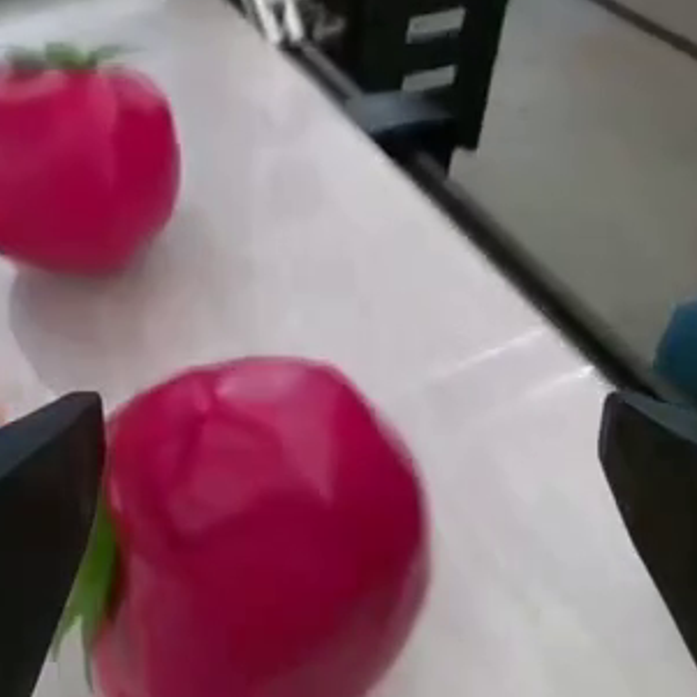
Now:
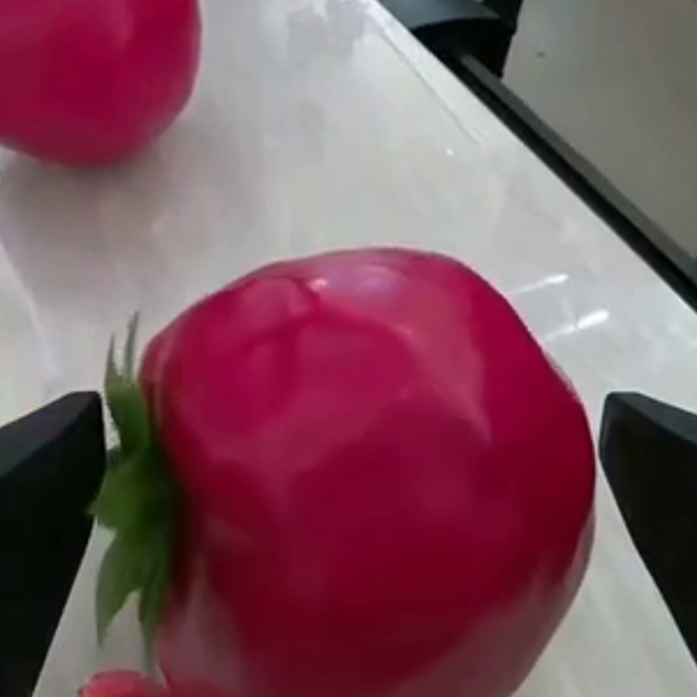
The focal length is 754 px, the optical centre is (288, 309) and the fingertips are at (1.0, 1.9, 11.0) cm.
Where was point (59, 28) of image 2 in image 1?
[58, 171]
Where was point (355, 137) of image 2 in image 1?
[321, 237]
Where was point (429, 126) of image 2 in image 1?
[387, 225]
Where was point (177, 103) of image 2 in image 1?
[161, 220]
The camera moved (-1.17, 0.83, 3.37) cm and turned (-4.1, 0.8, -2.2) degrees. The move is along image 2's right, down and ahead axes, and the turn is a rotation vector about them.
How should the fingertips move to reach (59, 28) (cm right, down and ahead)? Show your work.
Match in image 1: (58, 171)
Lens distortion: small
Without the rotation = (58, 171) rotated by (4.1, -0.8, 2.2) degrees = (49, 104)
Shift in y = 104 - 28 = 76 px
Pixels from centre = 104 - 309 = -205 px
Depth = (focal length · move down - pixels from centre · move ahead) / shift = (754 · 0.83 - (-205) · 3.37) / 76 = (625.82 - (-690.85)) / 76 = 1316.67 / 76 = 17.3 cm
Right of the camera = (x - centre x) · depth / focal length = (59 - 288) · 17.3 / 754 = -5.3 cm
Down from the camera = (y - centre y) · depth / focal length = (28 - 309) · 17.3 / 754 = -6.4 cm
Offset = (right, down, depth) - fingertips = (-5.3, -6.4, 17.3) - (1.0, 1.9, 11.0) = (-6.3, -8.3, 6.3) cm
Between the fingers? no
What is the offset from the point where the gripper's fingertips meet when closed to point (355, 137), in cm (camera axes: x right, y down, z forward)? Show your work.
Match in image 1: (321, 237)
Lens distortion: small
Without the rotation = (321, 237) rotated by (4.1, -0.8, 2.2) degrees = (315, 183)
Shift in y = 183 - 137 = 46 px
Pixels from centre = 183 - 309 = -126 px
Depth = (focal length · move down - pixels from centre · move ahead) / shift = (754 · 0.83 - (-126) · 3.37) / 46 = (625.82 - (-424.62)) / 46 = 1050.44 / 46 = 22.8 cm
Right of the camera = (x - centre x) · depth / focal length = (355 - 288) · 22.8 / 754 = 2.0 cm
Down from the camera = (y - centre y) · depth / focal length = (137 - 309) · 22.8 / 754 = -5.2 cm
Offset = (right, down, depth) - fingertips = (2.0, -5.2, 22.8) - (1.0, 1.9, 11.0) = (1.0, -7.1, 11.8) cm
Between the fingers? no
